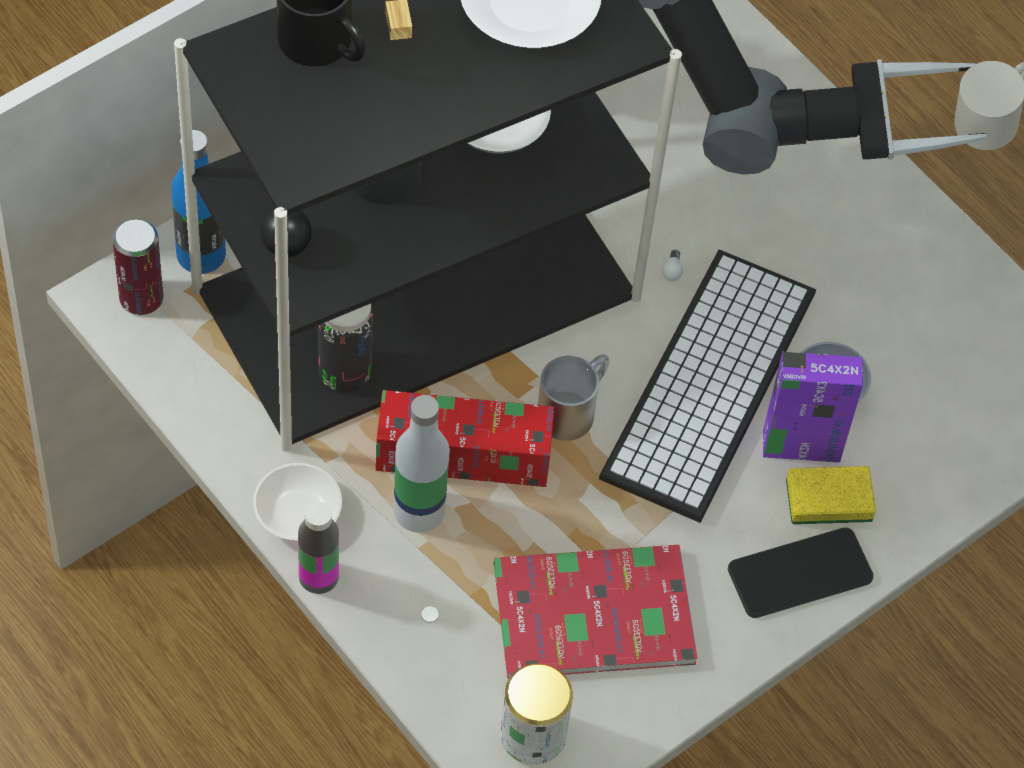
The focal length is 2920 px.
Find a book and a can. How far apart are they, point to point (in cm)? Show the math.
Book: pixel (595, 610), depth ≈ 331.1 cm
Can: pixel (138, 266), depth ≈ 341.1 cm
Gap in the image plane ≈ 66.1 cm
Depth gap = 341.1 - 331.1 = 10.0 cm
Total distance = sqrt(gap in the image plane^2 + depth gap^2) = sqrt(66.1^2 + 10.0^2) = 66.9 cm
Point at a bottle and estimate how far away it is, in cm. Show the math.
Position in the image: (318, 549)
Edges: (298, 547), (338, 547)
Size in pixels = 338 - 298 = 40 px
Real size ≈ 4.4 cm
Distance from the camera = focal length * real size / size in pixels = 2920 * 4.4 / 40 = 321.2 cm
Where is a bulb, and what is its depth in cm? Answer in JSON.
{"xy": [672, 267], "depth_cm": 355.1}
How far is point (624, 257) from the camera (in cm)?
358.6
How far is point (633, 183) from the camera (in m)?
3.343
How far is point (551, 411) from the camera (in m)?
3.378
